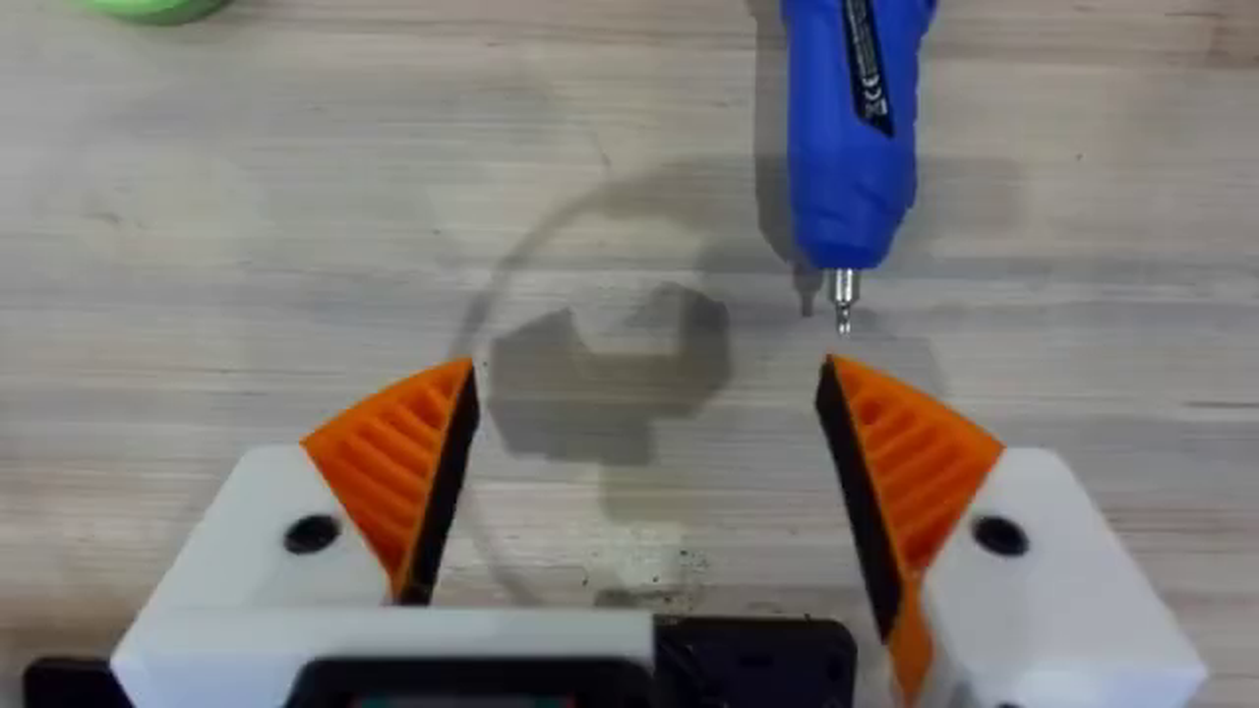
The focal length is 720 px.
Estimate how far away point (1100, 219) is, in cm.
29.7
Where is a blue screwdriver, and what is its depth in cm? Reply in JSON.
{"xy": [854, 38], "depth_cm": 24.4}
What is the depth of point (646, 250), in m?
0.30
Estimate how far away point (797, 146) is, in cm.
25.9
